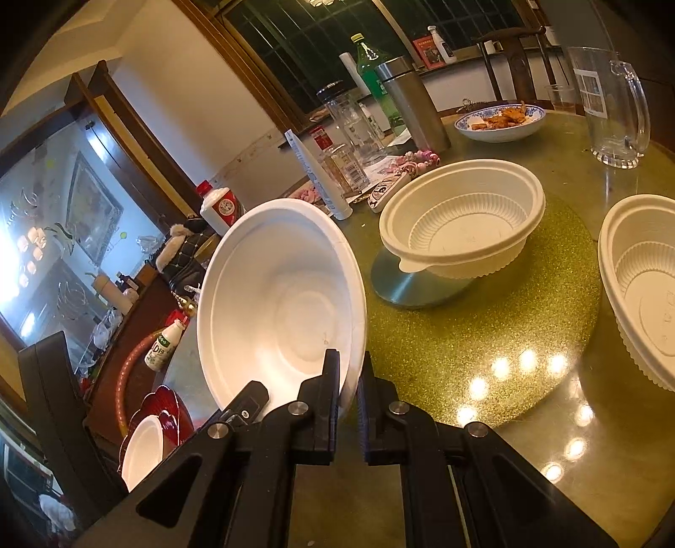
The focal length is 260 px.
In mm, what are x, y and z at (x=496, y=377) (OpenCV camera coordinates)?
(98, 56, 140)

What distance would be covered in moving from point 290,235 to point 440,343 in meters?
0.132

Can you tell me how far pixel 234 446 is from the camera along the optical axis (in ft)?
0.219

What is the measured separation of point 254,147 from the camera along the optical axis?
1.479 meters

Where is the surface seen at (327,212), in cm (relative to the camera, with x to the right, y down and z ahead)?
(-2.9, -13.3, 43.0)

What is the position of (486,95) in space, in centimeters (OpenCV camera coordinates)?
(80.8, -111.7, 100.1)

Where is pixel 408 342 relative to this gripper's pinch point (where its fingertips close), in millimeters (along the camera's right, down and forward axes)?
(49, 4, 67)

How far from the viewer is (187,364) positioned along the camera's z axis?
0.377m

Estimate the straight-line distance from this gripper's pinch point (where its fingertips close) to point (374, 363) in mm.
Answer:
76

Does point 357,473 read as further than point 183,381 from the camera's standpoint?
No

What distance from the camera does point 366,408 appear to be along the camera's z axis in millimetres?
84

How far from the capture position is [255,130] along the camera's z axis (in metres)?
1.389

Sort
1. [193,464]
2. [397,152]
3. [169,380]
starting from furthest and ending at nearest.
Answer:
1. [397,152]
2. [169,380]
3. [193,464]

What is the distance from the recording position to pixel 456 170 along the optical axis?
0.231 meters

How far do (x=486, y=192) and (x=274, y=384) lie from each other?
263 millimetres

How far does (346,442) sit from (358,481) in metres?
0.035

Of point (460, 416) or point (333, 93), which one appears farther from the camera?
point (333, 93)

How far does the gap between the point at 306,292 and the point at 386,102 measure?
23.51 inches

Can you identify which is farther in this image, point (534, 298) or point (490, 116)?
point (490, 116)

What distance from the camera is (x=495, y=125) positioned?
334 millimetres

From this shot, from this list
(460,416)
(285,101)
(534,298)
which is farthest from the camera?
(285,101)

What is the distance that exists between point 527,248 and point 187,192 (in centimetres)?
184.3

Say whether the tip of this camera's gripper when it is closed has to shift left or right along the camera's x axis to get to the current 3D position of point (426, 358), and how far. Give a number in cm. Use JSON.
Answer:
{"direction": "right", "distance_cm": 5.8}

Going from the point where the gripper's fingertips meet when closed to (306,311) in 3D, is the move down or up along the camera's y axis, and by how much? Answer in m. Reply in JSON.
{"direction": "up", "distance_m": 0.021}

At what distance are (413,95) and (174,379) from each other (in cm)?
64.2

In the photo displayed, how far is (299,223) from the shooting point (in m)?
0.153

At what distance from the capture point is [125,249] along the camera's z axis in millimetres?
1100
